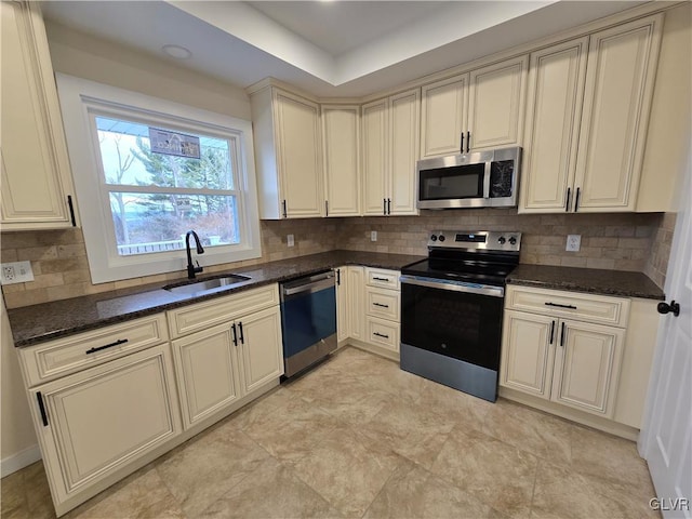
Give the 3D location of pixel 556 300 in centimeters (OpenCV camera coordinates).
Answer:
(132, 25, 180)

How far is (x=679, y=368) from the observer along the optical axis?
1261mm

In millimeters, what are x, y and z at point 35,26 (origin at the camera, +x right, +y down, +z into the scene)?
(-1439, -1079, 1331)

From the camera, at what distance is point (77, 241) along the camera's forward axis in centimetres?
173

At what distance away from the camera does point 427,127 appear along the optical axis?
2.41 m

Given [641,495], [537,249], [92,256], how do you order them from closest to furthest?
1. [641,495]
2. [92,256]
3. [537,249]

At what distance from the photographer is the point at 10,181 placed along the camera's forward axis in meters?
1.31

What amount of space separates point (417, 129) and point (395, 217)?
35.5 inches

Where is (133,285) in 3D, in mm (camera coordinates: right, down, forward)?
(-1445, 180, 1956)

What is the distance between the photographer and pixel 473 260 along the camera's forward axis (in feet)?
8.32

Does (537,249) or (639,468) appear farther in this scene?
(537,249)

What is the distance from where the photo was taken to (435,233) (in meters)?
2.73

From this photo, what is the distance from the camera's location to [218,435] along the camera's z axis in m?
1.85

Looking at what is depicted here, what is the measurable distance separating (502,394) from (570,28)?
2.44 meters

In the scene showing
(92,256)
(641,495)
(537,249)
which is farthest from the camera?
(537,249)

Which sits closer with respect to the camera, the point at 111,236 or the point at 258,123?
the point at 111,236

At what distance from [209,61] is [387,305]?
2.30 metres

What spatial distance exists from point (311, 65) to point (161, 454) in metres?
2.83

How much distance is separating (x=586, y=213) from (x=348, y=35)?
2.15 metres

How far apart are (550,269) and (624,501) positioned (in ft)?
4.34

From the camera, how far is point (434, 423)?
1909 mm

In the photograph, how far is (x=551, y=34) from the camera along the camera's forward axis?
1.80 meters
